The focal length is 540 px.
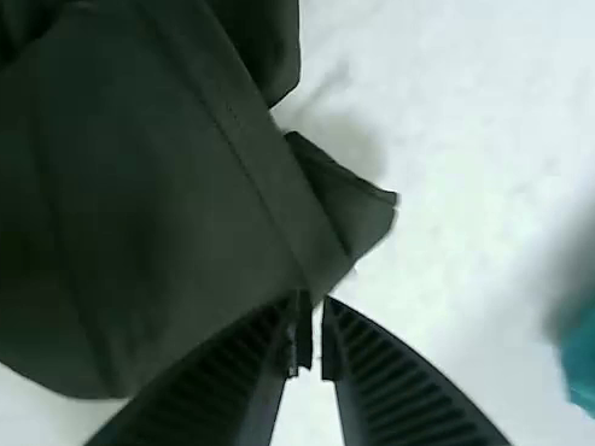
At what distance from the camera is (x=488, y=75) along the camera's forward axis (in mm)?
201

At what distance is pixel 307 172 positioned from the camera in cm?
20.7

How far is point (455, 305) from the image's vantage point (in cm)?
23.3

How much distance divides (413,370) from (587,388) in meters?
0.148

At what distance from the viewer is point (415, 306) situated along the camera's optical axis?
0.235m

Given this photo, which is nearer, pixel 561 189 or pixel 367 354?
pixel 367 354

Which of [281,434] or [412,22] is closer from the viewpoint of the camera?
[412,22]

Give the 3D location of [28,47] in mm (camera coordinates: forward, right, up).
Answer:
(196, -92, 60)

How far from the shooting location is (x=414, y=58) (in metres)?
0.200

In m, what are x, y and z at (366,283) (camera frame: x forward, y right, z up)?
(0.232, 0.030, -0.026)

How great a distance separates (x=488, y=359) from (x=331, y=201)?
0.353ft

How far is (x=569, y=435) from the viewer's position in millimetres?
252

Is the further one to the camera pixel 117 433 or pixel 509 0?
pixel 509 0

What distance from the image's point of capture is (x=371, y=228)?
212mm

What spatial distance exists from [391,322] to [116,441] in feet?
0.545

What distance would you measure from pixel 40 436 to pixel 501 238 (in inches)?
9.05

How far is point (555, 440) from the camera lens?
0.253 metres
